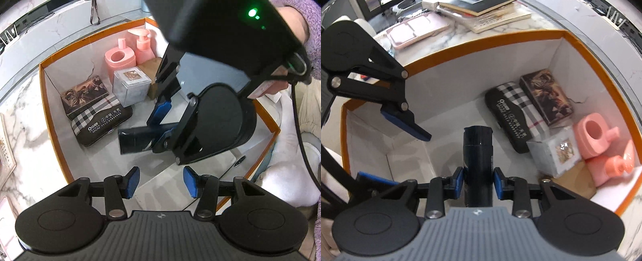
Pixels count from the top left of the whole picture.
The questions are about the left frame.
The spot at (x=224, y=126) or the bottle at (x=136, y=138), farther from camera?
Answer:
The bottle at (x=136, y=138).
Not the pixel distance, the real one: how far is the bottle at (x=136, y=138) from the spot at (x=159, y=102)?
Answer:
49 millimetres.
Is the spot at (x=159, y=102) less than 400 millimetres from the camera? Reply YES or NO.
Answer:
YES.
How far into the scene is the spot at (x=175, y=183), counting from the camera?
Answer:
198 millimetres.
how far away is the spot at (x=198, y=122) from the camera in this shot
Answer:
103 millimetres.
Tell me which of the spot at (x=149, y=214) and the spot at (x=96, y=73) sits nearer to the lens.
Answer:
The spot at (x=149, y=214).
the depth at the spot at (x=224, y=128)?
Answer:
83 millimetres.
